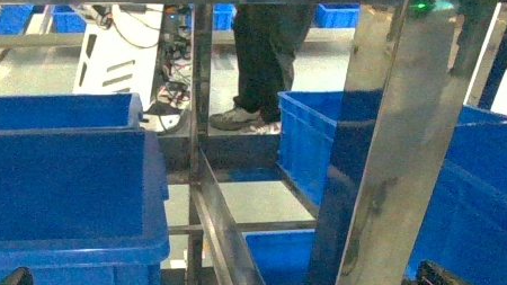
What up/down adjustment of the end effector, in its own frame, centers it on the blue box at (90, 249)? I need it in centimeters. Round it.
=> down 14 centimetres
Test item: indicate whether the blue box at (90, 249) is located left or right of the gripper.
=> left
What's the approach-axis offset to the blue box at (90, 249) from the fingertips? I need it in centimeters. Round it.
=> approximately 17 centimetres
